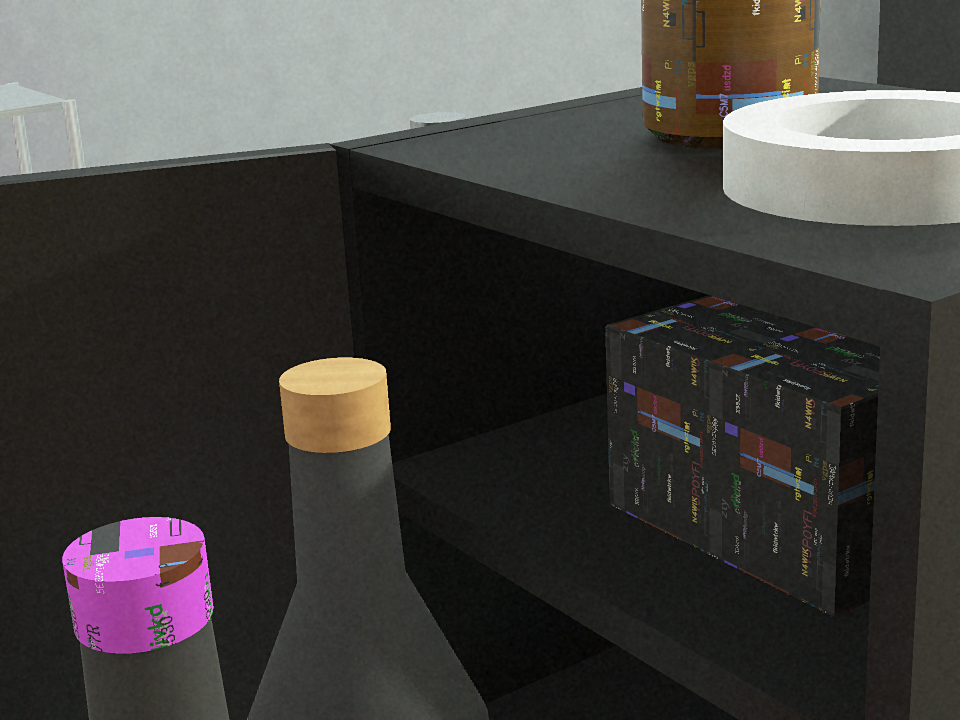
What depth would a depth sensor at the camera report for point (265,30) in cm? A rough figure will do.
About 301 cm
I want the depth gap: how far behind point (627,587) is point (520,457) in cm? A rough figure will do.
About 12 cm
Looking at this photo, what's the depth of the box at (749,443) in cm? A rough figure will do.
About 55 cm
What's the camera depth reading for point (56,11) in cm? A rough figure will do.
About 307 cm
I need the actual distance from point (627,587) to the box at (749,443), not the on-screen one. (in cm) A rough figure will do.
About 7 cm
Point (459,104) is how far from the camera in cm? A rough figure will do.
About 299 cm
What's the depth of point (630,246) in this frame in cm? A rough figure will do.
About 49 cm
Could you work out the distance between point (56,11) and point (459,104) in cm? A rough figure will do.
About 88 cm
